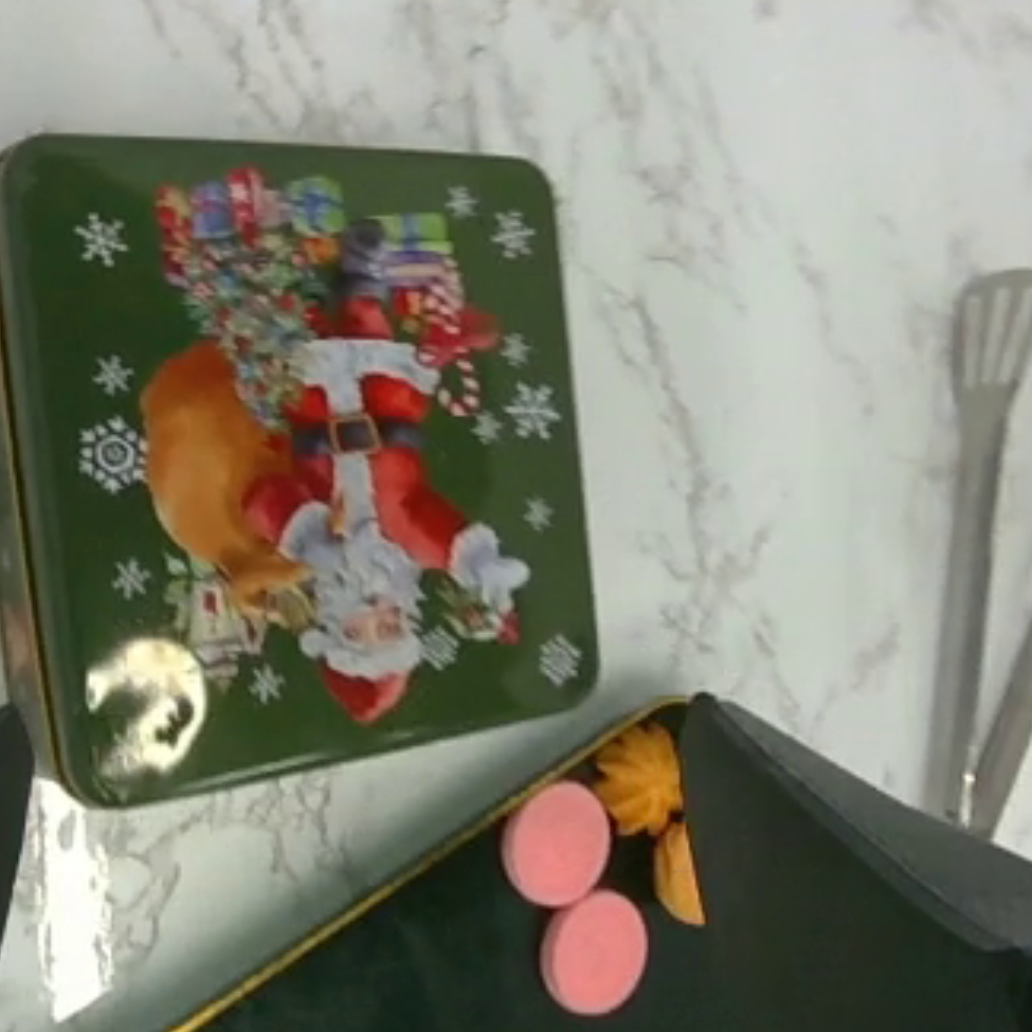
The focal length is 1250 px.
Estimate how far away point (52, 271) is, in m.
0.301
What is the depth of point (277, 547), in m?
0.329
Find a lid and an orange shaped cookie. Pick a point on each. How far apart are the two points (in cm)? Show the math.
Lid: pixel (290, 360), depth: about 33.1 cm
Orange shaped cookie: pixel (636, 789), depth: about 45.3 cm
Offset across the image: about 18.0 cm
Depth offset = 45.3 - 33.1 = 12.2 cm
Total distance = sqrt(offset across the image^2 + depth offset^2) = sqrt(18.0^2 + 12.2^2) = 21.7 cm
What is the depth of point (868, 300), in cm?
54.1
